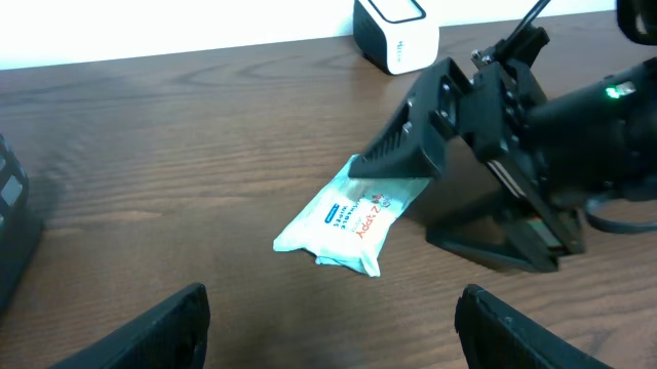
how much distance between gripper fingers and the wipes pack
The gap is 15.0 centimeters.
